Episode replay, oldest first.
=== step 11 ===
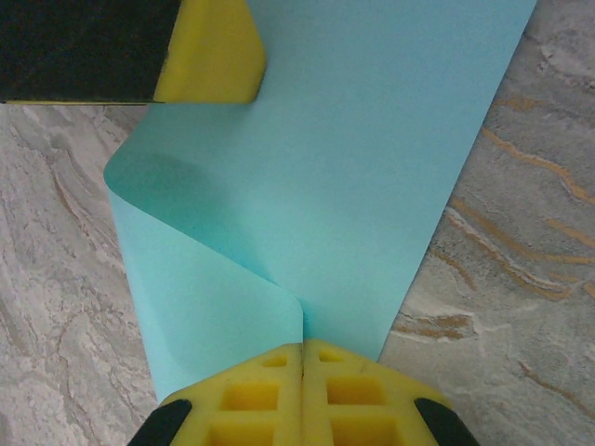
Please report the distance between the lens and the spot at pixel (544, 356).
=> 76 mm
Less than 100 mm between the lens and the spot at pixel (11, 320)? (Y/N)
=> N
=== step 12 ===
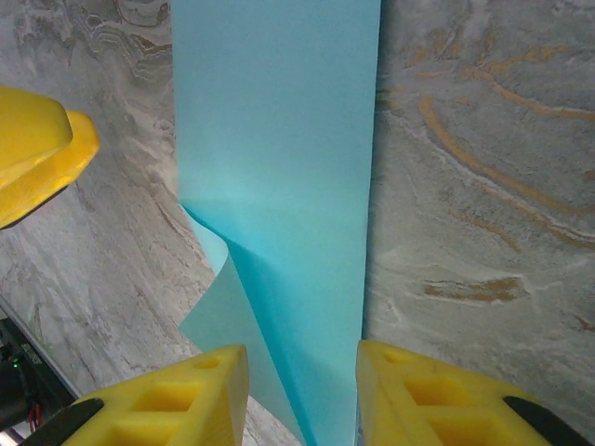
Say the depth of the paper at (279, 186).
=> 126 mm
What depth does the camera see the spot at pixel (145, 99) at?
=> 172 mm
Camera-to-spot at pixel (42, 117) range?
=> 114 mm
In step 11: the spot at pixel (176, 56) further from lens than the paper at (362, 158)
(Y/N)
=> N
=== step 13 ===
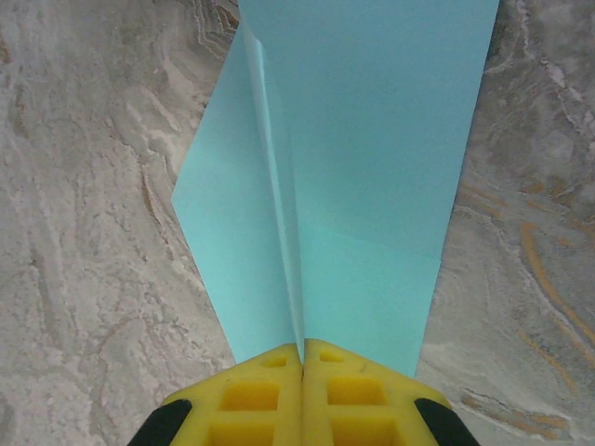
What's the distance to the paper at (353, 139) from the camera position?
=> 122 mm
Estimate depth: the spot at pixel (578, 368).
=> 89 mm
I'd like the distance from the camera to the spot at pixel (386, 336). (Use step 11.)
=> 89 mm
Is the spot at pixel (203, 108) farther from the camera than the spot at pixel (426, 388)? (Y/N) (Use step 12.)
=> Y
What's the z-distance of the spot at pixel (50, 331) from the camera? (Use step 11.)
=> 139 mm
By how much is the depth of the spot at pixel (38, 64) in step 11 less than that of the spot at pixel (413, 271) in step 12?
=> 39 mm
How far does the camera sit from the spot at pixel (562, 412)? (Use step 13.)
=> 88 mm
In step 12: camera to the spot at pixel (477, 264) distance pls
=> 90 mm
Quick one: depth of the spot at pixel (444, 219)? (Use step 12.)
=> 94 mm
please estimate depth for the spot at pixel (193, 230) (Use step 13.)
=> 132 mm
